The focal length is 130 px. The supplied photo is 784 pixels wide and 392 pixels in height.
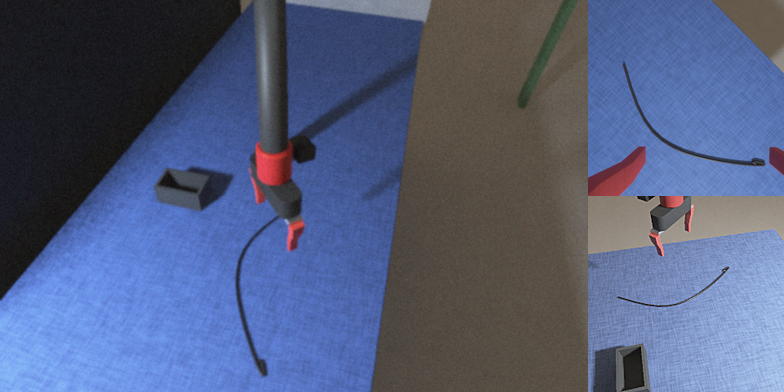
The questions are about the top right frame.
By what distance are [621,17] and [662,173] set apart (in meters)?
0.346

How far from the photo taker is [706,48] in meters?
0.271

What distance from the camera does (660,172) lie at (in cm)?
28.2

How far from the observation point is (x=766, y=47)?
93.2 cm

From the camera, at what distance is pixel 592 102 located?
27.6 centimetres

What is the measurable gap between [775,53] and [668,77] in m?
1.009

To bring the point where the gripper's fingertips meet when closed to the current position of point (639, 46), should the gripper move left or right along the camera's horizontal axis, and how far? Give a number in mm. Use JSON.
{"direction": "left", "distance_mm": 118}

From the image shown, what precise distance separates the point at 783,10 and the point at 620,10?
1175 mm

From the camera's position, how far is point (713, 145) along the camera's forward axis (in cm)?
28.0

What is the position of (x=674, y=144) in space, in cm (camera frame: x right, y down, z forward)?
(-2.6, 10.2, 28.0)

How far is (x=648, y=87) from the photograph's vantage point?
0.275m

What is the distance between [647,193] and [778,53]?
3.774 feet

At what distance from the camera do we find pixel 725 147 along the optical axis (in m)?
0.280

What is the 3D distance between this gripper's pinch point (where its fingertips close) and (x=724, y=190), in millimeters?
243

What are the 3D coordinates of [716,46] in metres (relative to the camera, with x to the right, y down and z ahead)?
(0.065, -0.110, 0.271)

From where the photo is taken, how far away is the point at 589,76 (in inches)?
10.76

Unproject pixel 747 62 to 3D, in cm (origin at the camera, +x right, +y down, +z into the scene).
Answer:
(13.5, -7.8, 27.3)

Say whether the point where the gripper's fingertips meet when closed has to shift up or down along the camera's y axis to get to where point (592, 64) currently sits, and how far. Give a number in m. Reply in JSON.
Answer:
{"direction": "up", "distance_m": 0.121}

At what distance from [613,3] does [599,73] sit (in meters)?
0.148

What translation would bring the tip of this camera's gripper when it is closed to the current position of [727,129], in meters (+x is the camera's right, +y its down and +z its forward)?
(0.073, 0.019, 0.166)

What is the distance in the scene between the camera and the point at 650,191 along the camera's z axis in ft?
0.931

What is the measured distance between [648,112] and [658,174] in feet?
0.460
